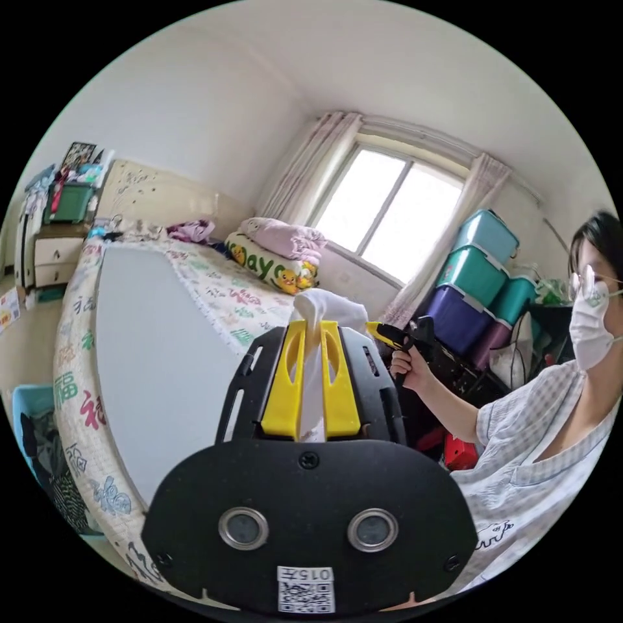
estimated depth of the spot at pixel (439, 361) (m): 0.96
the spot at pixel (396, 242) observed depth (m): 1.74
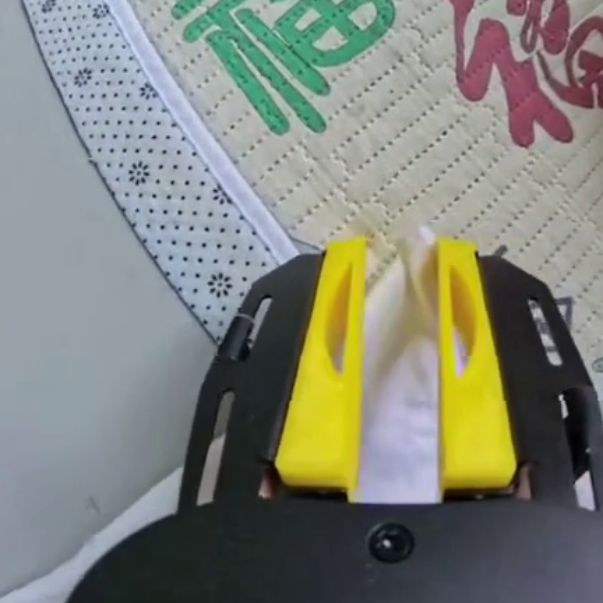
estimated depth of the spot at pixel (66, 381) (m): 0.18
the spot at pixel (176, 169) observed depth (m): 0.17
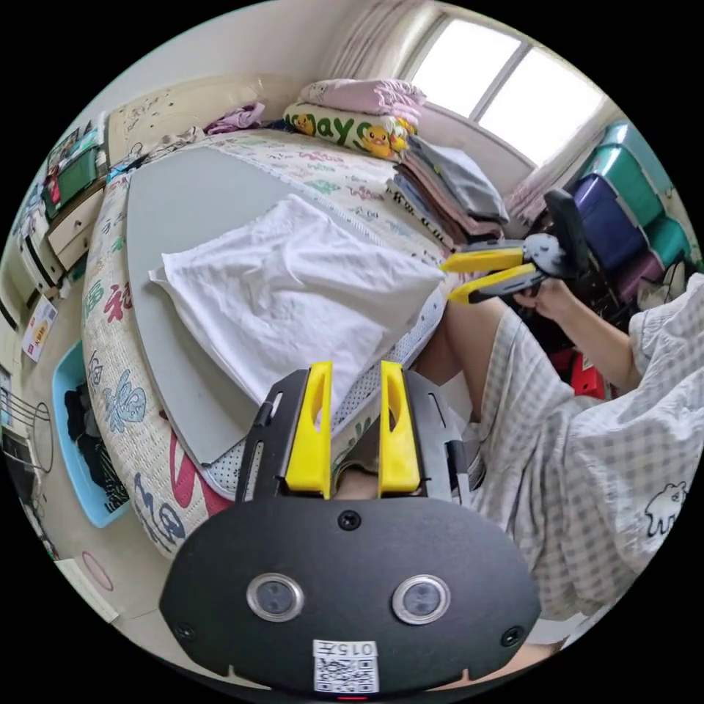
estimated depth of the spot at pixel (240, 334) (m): 0.21
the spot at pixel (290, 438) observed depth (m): 0.07
